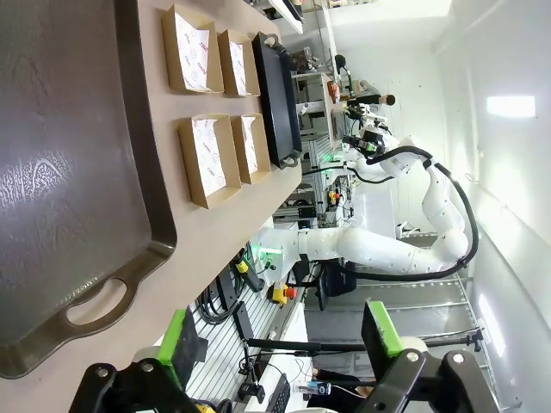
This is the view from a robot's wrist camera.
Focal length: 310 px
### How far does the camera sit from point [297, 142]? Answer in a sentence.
The camera is 1052 mm from point [297, 142].

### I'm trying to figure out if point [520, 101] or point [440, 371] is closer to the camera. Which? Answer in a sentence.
Point [440, 371] is nearer the lens.

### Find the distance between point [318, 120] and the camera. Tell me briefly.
About 2871 mm.

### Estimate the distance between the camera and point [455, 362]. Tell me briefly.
Roughly 87 mm.

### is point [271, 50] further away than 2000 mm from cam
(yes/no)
no

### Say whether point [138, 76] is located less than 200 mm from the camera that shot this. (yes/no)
no

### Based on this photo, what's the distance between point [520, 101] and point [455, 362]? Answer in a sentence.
That's roughly 2996 mm.

